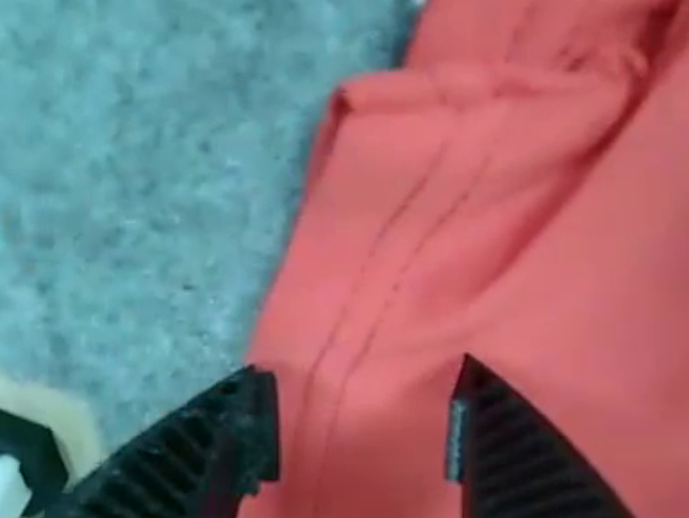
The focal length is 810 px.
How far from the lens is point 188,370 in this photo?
13.2 cm

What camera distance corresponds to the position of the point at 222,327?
12.8 centimetres

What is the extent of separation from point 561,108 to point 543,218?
0.015 m

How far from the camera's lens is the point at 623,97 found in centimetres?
10.1

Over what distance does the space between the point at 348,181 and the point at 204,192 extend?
22 mm

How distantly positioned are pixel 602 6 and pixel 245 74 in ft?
0.145

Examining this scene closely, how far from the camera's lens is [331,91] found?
0.108 metres

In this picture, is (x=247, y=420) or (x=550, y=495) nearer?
(x=550, y=495)

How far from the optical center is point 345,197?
0.110 metres

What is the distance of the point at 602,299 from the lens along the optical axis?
4.43 inches

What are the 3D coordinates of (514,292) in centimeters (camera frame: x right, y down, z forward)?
(2.3, 0.5, 11.3)

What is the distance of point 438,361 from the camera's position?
120 millimetres

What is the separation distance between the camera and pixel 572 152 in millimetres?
104

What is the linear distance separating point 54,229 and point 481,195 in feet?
0.208

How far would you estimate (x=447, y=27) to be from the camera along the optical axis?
0.330 ft

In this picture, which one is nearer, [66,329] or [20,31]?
[20,31]

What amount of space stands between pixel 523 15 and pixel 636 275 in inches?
1.48

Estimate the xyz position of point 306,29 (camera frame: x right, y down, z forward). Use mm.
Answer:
(-5, -29, 105)

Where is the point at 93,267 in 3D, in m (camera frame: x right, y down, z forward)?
(-0.039, 0.001, 0.124)

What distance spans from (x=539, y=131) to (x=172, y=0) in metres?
0.049

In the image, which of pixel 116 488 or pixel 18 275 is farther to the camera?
pixel 18 275
